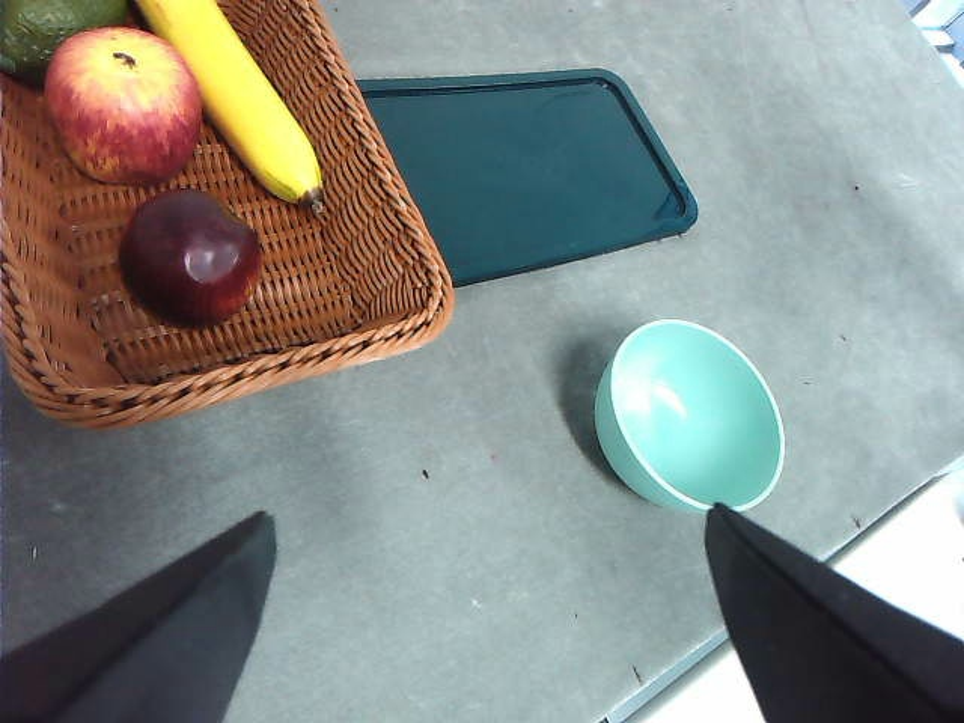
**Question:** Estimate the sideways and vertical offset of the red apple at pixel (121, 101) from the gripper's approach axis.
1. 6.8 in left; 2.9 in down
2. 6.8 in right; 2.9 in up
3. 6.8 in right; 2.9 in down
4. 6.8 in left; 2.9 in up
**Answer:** 4. 6.8 in left; 2.9 in up

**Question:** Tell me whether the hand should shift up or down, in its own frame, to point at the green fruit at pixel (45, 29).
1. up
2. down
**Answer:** 1. up

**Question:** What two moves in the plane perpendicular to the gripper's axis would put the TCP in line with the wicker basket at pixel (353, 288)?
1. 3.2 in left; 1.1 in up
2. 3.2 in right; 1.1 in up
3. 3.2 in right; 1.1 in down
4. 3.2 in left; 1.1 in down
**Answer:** 4. 3.2 in left; 1.1 in down

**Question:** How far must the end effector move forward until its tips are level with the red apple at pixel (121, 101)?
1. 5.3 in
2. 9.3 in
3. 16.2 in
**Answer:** 2. 9.3 in

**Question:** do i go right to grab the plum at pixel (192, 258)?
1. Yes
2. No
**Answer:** 2. No

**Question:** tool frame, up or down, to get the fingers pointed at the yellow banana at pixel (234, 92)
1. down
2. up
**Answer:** 2. up

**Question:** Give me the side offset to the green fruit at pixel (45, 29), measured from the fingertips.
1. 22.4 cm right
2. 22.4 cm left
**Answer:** 2. 22.4 cm left

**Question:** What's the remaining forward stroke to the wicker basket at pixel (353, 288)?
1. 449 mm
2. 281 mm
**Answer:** 2. 281 mm

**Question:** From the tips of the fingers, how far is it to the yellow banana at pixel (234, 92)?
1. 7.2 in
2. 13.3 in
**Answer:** 2. 13.3 in

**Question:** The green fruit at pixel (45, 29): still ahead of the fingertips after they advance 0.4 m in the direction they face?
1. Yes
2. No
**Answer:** 2. No

